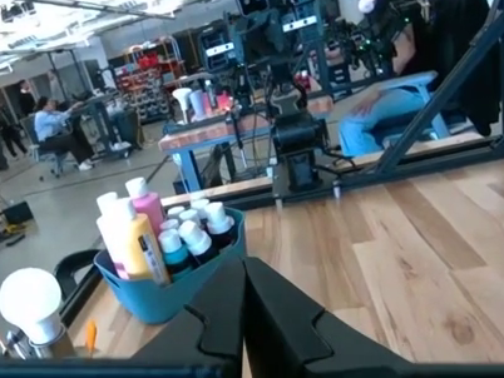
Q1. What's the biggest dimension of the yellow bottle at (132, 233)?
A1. 0.104 meters.

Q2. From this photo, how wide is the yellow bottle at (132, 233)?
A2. 0.048 meters.

